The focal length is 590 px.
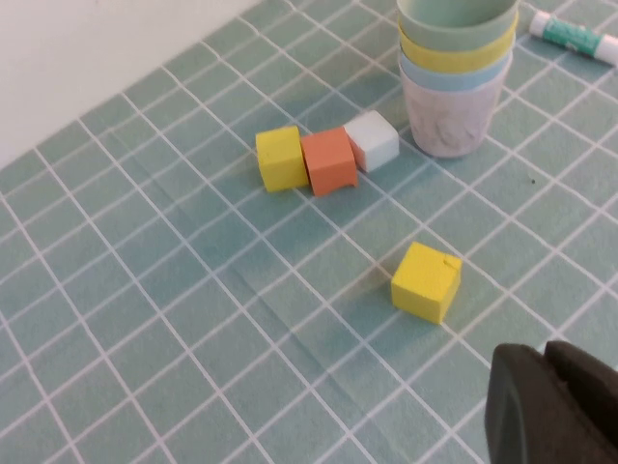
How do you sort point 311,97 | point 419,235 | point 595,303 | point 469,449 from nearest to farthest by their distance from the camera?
point 469,449
point 595,303
point 419,235
point 311,97

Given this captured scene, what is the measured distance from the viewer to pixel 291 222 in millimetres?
460

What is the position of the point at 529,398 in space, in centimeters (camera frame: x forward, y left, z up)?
(9.1, -3.3, -2.5)

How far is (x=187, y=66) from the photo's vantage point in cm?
58.5

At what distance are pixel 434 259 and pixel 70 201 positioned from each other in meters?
0.317

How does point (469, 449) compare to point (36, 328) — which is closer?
point (469, 449)

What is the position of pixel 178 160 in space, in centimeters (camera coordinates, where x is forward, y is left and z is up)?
(51.7, 11.6, 6.7)

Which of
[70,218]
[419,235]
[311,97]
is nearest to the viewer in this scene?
[419,235]

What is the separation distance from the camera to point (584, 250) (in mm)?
410

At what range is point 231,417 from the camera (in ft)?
1.256

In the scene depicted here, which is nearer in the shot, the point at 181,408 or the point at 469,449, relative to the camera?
the point at 469,449

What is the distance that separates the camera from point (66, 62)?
20.90 inches

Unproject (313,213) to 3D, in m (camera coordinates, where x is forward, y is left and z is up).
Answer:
(0.462, -0.002, 0.019)

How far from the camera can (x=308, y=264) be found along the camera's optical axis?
43.7cm

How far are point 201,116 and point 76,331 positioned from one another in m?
0.221

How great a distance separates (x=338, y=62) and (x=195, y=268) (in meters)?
0.244

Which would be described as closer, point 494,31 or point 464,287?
point 494,31

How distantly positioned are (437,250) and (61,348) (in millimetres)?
278

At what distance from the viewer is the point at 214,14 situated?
0.603 metres

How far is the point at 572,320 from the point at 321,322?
0.538ft

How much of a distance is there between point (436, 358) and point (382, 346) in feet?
0.117

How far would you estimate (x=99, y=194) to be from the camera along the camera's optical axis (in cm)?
50.9

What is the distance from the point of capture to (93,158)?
1.753ft
